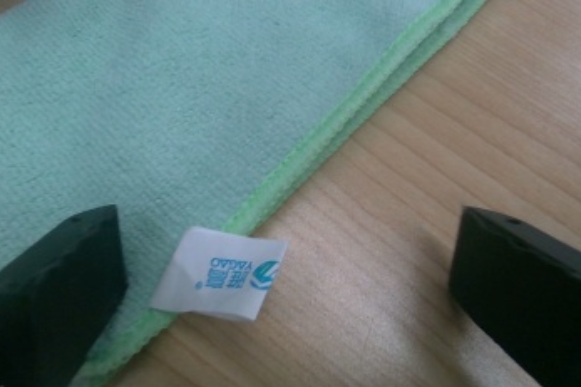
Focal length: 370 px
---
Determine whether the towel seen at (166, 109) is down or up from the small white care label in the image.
Up.
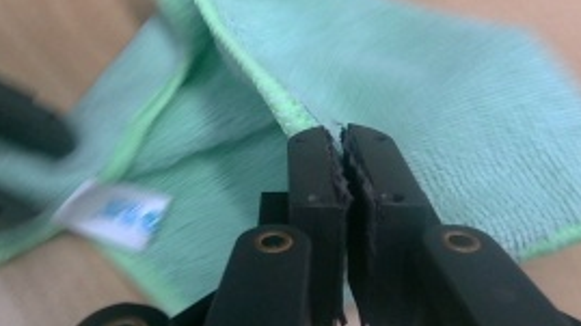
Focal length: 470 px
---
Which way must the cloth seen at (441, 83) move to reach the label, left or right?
Left.
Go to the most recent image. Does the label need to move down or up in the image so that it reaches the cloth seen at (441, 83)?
Up.
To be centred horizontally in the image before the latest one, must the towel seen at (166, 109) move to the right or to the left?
Right.
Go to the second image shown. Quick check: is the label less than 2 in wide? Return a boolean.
True
